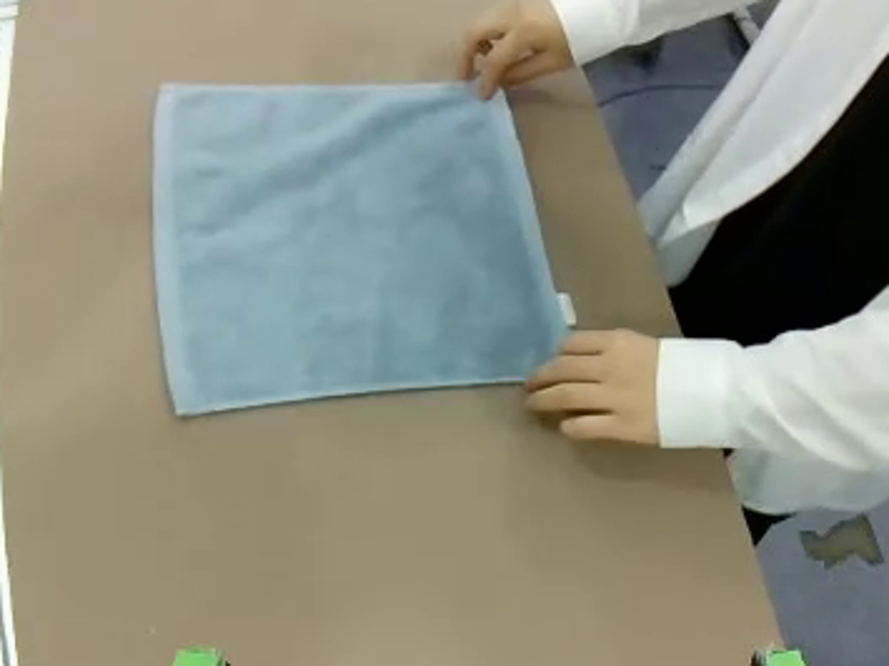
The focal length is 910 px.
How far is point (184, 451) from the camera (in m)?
0.672
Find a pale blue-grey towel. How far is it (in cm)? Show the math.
Pixel: (351, 251)
Opposite edges: (156, 252), (534, 214)
Size in the image = sqrt((534 - 156)^2 + (252 - 214)^2) = 380 px
Physical size ≈ 34.5 cm
Distance = focal length * physical size / size in the image = 910 * 34.5 / 380 = 82.6 cm
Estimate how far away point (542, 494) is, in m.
0.728
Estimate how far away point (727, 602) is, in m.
0.729
